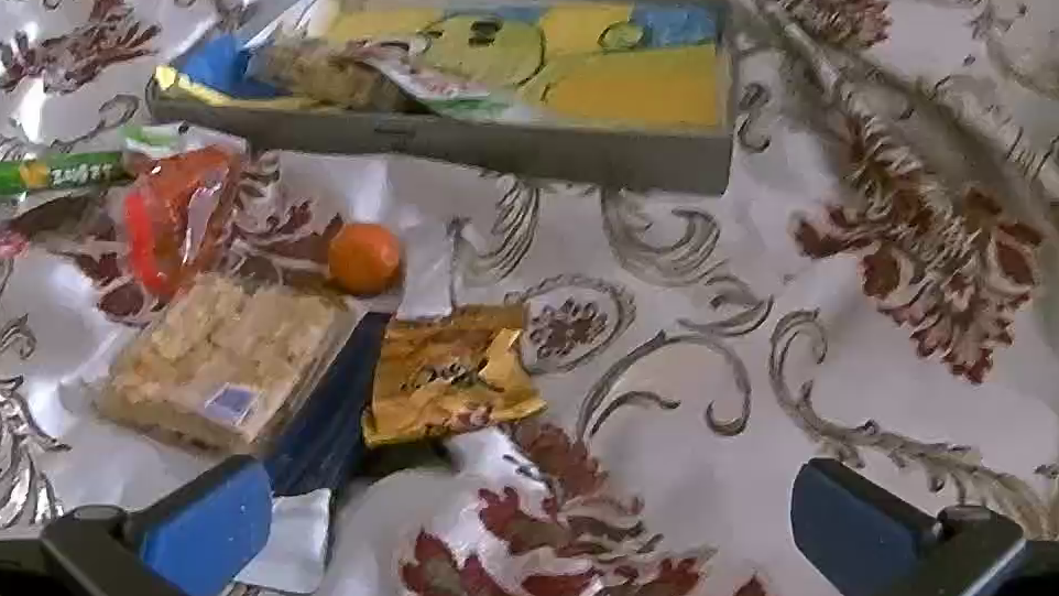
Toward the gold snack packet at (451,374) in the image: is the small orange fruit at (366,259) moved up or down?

down

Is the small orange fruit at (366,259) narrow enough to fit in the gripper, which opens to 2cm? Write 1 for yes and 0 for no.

0

